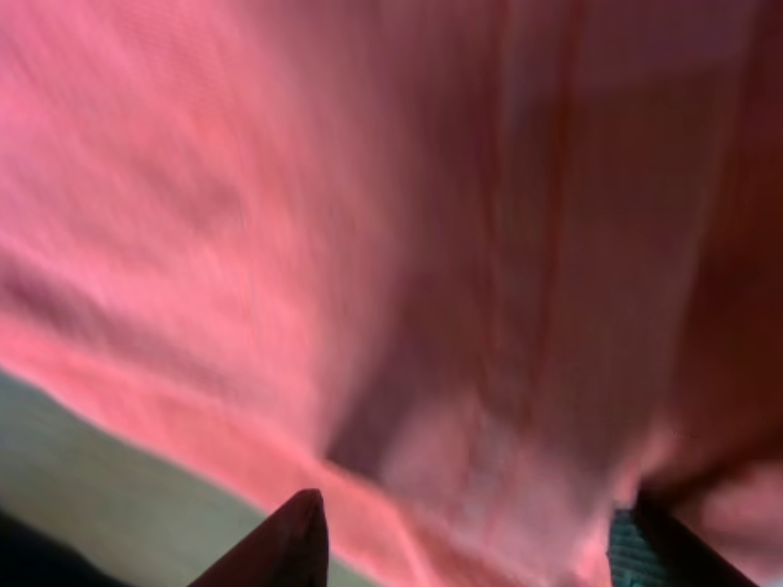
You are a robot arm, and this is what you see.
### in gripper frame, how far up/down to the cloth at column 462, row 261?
up 4.4 cm

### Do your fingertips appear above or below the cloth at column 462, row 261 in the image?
below

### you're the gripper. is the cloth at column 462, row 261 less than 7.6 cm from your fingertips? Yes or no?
yes

